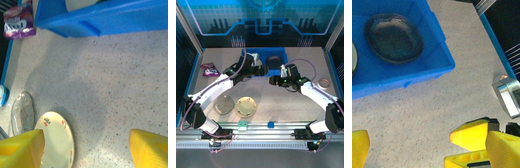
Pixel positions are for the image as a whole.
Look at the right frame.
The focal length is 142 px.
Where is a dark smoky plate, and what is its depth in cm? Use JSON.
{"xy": [393, 38], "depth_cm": 37.4}
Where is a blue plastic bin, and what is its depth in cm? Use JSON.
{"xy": [429, 43], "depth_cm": 37.5}
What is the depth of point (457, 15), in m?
0.58
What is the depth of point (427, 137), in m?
0.34
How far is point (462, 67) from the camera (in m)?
0.48
